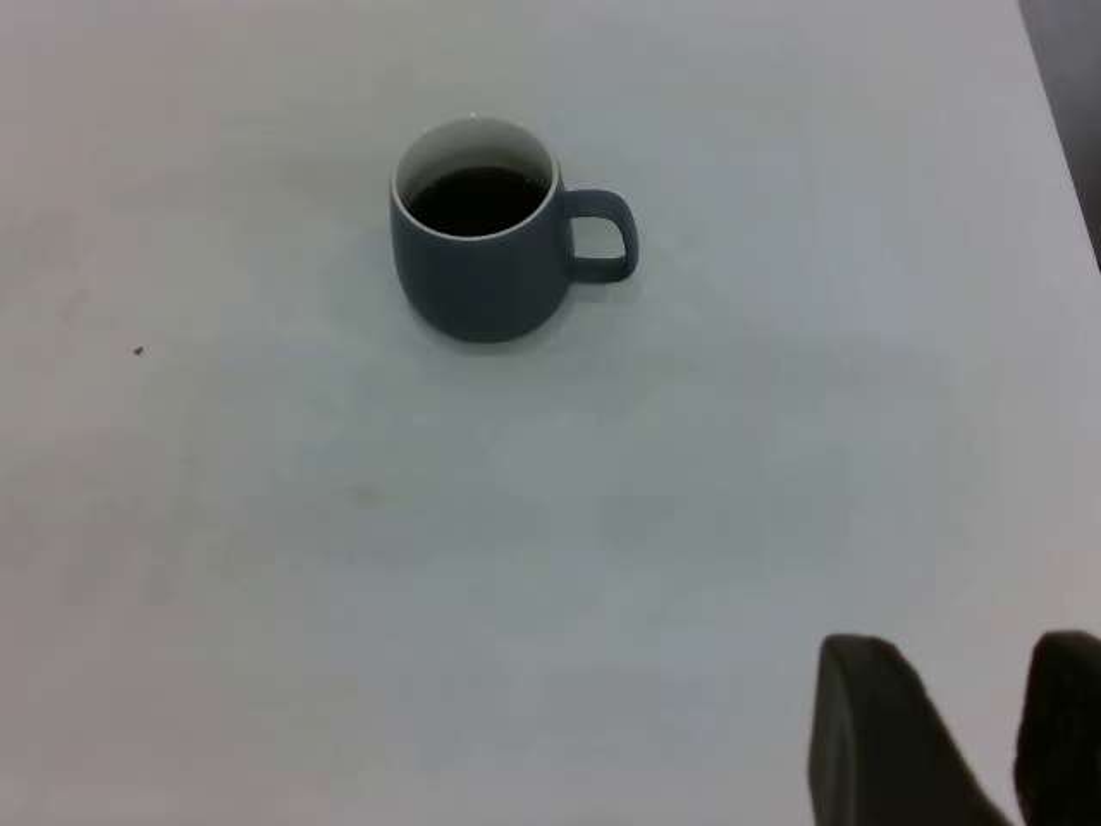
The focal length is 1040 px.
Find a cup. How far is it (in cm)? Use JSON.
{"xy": [482, 258], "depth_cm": 49.6}
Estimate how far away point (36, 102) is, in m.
0.645
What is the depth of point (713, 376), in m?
0.554
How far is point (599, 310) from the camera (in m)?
0.574
